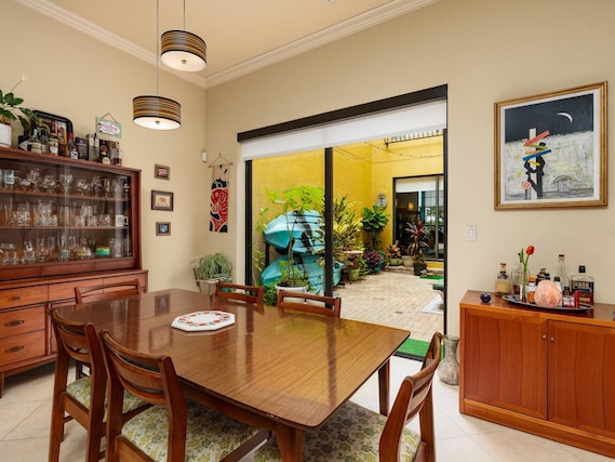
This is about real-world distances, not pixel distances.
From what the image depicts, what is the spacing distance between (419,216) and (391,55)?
3.97 m

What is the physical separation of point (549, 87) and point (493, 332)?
1.80 metres

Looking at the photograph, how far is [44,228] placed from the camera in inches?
113

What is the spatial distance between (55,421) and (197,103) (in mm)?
3851

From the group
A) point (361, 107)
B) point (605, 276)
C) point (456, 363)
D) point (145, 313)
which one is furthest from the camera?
point (361, 107)

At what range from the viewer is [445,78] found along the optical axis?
277 cm

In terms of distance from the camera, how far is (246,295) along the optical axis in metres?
2.29

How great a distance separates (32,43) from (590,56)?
447 cm

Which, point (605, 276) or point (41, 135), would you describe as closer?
point (605, 276)

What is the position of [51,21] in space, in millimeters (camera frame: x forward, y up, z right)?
(2990, 1963, -2401)

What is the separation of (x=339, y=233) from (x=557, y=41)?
2.76 m

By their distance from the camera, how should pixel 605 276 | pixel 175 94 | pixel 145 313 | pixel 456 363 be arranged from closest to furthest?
pixel 145 313 < pixel 605 276 < pixel 456 363 < pixel 175 94

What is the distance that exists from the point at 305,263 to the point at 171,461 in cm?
301

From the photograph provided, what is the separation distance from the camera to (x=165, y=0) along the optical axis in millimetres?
2852

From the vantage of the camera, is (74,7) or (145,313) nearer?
(145,313)

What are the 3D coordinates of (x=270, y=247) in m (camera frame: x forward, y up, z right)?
(4.27, -0.21, -0.49)

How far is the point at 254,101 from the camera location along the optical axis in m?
3.99

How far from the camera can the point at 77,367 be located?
2.16 meters

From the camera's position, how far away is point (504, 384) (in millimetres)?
2091

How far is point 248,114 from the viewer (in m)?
4.04

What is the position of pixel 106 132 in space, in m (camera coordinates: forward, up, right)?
(3.36, 1.03, -2.11)

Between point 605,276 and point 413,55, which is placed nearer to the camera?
point 605,276

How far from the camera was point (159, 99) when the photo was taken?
6.73 ft
